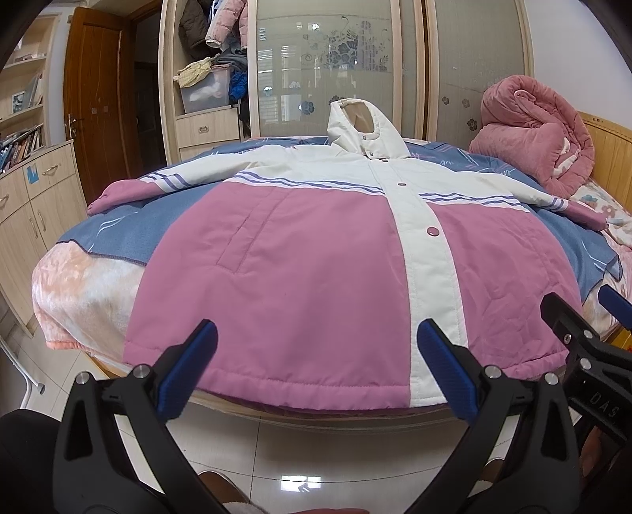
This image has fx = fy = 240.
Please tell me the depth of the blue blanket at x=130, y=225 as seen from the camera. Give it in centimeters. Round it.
27 centimeters.
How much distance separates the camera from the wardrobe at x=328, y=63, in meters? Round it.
0.99 meters.
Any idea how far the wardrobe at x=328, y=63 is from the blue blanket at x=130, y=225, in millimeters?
1223 millimeters.
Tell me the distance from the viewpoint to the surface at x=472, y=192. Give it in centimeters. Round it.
36 centimeters.
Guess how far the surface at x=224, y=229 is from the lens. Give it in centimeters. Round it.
23 centimeters.
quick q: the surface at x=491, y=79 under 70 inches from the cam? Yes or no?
Yes.
